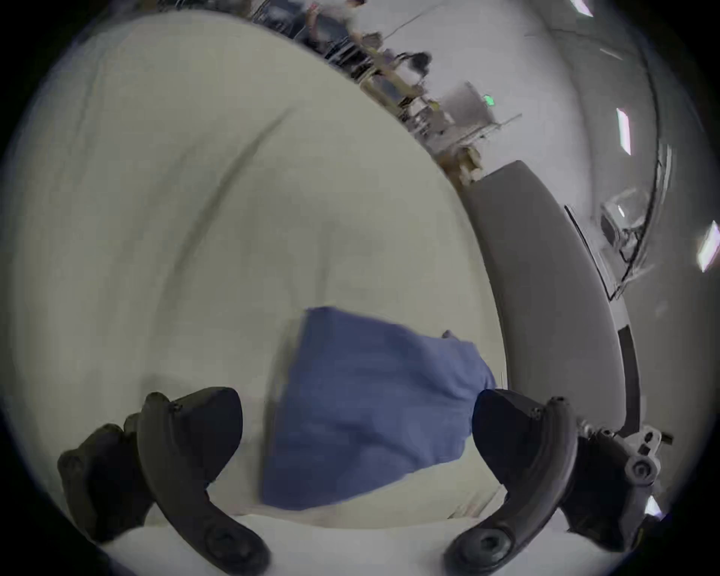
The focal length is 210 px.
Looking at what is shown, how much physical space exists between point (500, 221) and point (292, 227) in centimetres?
116.0

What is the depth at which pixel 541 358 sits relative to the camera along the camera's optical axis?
60.3 cm

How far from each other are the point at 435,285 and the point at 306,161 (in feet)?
0.994

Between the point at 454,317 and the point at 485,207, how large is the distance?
100.0 centimetres

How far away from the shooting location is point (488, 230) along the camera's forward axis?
0.999 meters

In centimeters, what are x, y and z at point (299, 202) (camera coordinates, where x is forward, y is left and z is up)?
(21.0, 6.5, 9.3)

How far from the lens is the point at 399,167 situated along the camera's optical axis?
466 mm

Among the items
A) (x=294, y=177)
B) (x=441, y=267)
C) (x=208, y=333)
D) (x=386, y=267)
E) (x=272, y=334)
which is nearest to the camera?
(x=208, y=333)

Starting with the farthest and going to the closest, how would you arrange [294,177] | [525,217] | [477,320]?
[525,217] > [477,320] > [294,177]

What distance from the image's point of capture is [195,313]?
0.384 ft

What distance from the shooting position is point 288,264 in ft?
0.594

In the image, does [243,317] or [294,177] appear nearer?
[243,317]

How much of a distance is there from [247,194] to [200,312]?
11.5cm

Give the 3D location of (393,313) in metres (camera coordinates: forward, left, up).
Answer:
(0.267, -0.042, -0.031)

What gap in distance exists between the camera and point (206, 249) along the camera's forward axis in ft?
0.435

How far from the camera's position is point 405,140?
645mm

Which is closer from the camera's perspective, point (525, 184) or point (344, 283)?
point (344, 283)

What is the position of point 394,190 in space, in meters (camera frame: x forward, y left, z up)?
(0.393, -0.069, 0.197)

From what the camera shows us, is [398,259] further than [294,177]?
Yes

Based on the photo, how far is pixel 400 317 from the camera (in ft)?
0.901

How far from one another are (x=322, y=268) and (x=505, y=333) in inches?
34.71

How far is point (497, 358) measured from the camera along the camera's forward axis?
622 mm

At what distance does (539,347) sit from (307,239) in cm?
91.0
